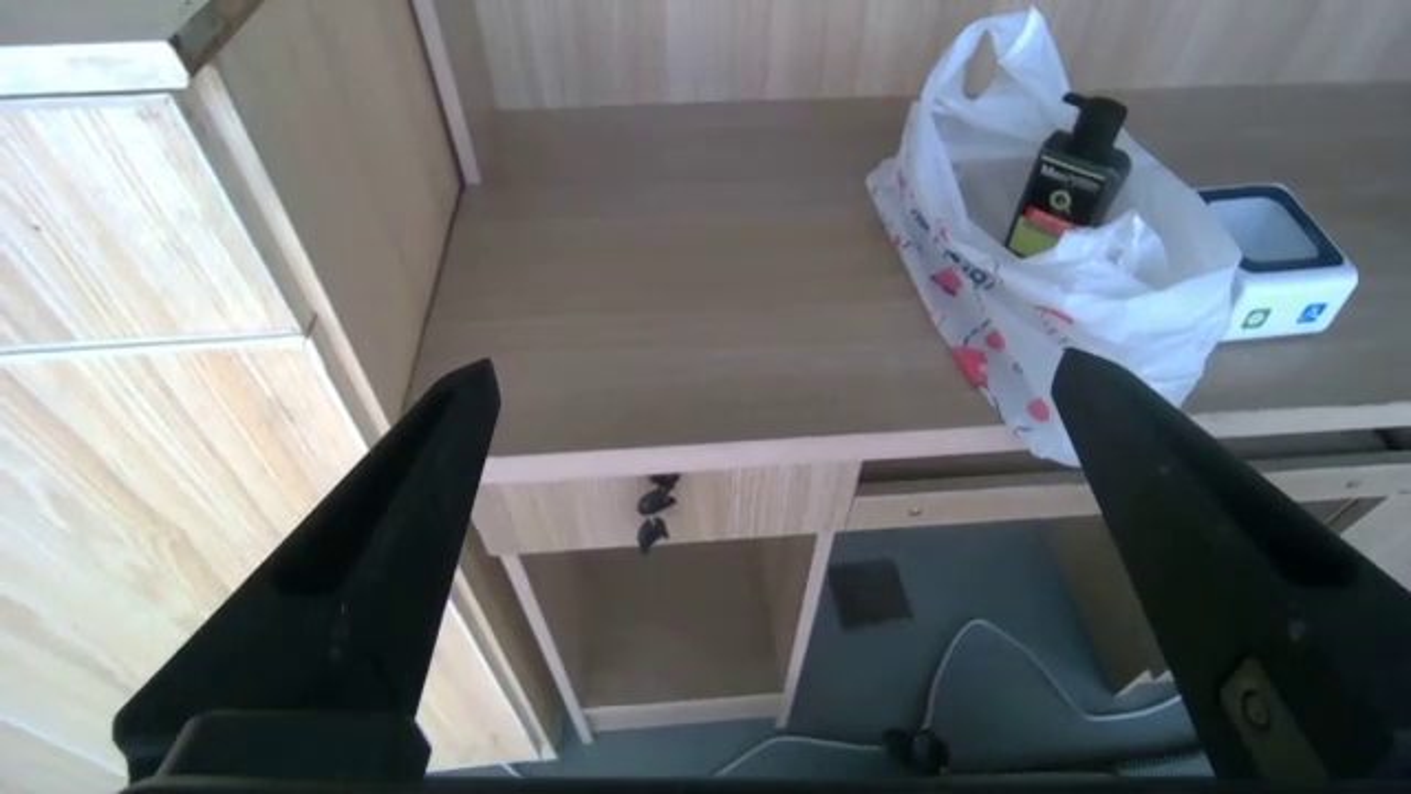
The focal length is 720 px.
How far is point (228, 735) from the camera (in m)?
0.065
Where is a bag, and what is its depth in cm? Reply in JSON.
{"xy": [1118, 294], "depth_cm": 41.6}
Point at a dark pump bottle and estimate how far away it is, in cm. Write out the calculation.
Location: (1081, 166)
Edge pixels: (1037, 163), (1113, 198)
Size in the image = sqrt((1113 - 1037)**2 + (198 - 163)**2) = 84 px
True size ~ 6.2 cm
Depth = focal length * true size / size in the image = 720 * 6.2 / 84 = 53.1 cm
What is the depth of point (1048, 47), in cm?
59.6
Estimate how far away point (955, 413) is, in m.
0.499
